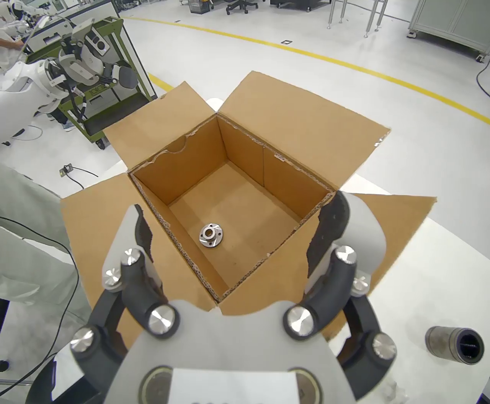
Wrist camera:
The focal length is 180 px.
Along the camera's axes, how far is it from the round metal flange at pixel (211, 233) to the cardboard box at pixel (257, 167) in each of left/right, up/down and forward/back?
(A) 107 millimetres to the right; 153 millimetres up; 7 millimetres back
(B) 107 millimetres to the left; 153 millimetres down; 7 millimetres back
(C) 107 millimetres to the left; 153 millimetres up; 7 millimetres back
(D) 107 millimetres to the right; 153 millimetres down; 7 millimetres back

(A)

Would the robot find the round metal flange at pixel (211, 233) too wide for its fingers, which open to 20 millimetres?
(A) No
(B) Yes

(B)

